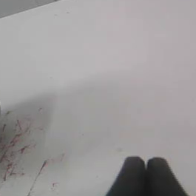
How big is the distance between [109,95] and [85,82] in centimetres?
5.2

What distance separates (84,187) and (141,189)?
251 mm

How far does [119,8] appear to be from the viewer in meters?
0.613

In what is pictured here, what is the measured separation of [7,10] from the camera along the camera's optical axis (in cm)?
105.6

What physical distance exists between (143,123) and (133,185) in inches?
11.08

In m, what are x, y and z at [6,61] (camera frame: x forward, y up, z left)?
(0.599, 0.059, 0.144)

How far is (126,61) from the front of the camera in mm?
478

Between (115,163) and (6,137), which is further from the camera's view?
(6,137)

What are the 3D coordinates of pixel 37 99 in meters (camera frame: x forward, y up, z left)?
(0.479, -0.002, 0.076)

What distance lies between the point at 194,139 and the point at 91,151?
0.104m

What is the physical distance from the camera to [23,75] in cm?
54.0

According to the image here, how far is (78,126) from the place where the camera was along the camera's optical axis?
1.331 feet

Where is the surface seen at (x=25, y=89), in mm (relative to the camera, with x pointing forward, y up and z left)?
(507, 11, 96)

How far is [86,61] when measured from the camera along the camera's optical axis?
0.511 meters

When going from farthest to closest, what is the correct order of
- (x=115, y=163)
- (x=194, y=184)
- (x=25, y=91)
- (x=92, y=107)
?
(x=25, y=91) > (x=92, y=107) > (x=115, y=163) > (x=194, y=184)

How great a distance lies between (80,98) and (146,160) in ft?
0.476

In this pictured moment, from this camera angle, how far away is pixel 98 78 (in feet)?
1.534

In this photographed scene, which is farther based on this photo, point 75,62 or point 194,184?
point 75,62

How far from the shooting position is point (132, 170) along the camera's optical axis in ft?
0.345

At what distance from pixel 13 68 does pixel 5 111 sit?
0.355 feet

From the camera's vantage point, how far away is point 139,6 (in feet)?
1.953

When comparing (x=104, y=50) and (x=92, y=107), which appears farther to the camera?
(x=104, y=50)

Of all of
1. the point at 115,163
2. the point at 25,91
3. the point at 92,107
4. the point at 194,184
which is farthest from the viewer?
the point at 25,91
